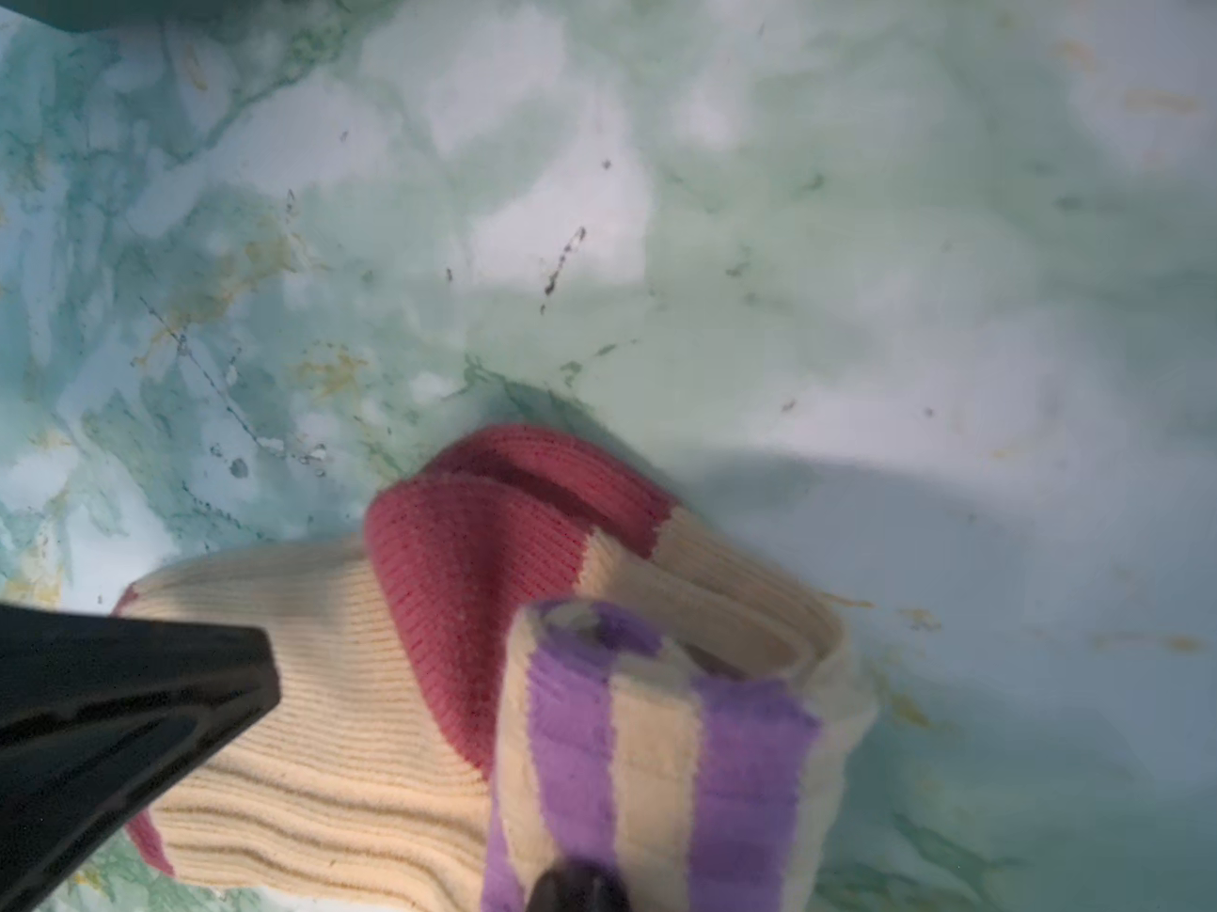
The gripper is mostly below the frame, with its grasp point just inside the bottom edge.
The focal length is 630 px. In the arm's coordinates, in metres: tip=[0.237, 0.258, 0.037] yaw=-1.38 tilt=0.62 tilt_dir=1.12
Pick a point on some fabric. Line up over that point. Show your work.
Fabric: pixel (614, 779)
Where the gripper would land: (637, 820)
Error right in the image ~ 0.009 m, after correcting for the viewing angle (in raw pixels, the point is left of the landing spot)
Error up in the image ~ 0.023 m
Image right, in the arm's axes = (cos(yaw), sin(yaw)) = (cos(-1.38), sin(-1.38)) = (0.190, -0.982)
Image up, in the arm's axes = (-sin(yaw), cos(yaw)) = (0.982, 0.190)
Move = error right * image right + error up * image up = 0.009 * (0.190, -0.982) + 0.023 * (0.982, 0.190) = (0.024, -0.004) m
Goal = tip + move = (0.237, 0.258) + (0.024, -0.004) = (0.261, 0.254) m
Distance to move = sqrt(0.024**2 + (-0.004)**2) = 0.024 m
Lined up before the move (within 0.02 m)? 0.024 >= 0.02, so no
